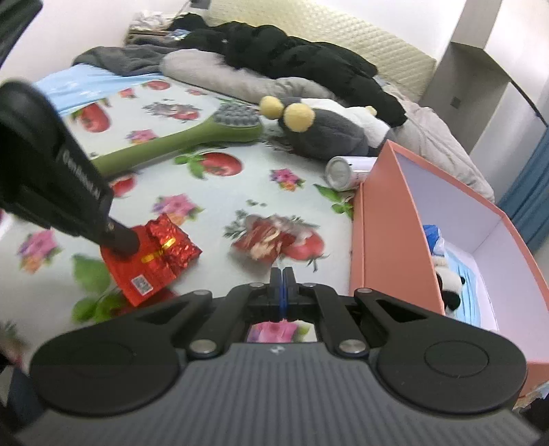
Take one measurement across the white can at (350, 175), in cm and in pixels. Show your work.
Physical size ≈ 5.6 cm
Opposite edges: (350, 189), (351, 156)
Size in pixels = √((351 − 350)² + (189 − 156)²) = 33 px
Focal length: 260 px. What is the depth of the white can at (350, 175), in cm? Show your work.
Distance from the camera = focal length × physical size ÷ size in pixels = 260 × 5.6 ÷ 33 = 44.1 cm
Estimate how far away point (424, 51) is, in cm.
152.3
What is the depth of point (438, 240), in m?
0.349
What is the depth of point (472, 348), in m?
0.048
